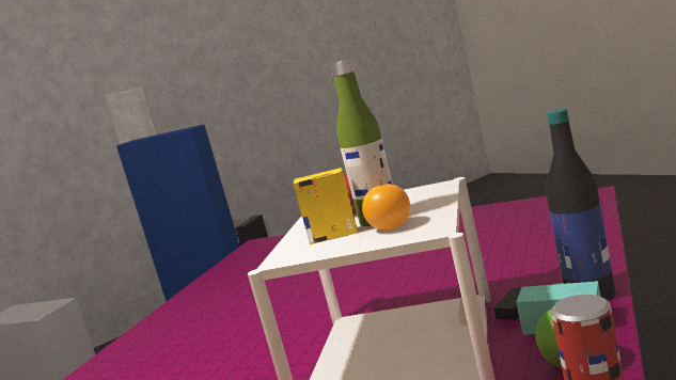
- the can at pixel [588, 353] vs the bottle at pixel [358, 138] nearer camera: the can
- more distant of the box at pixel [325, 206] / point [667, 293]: point [667, 293]
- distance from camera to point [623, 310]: 99 cm
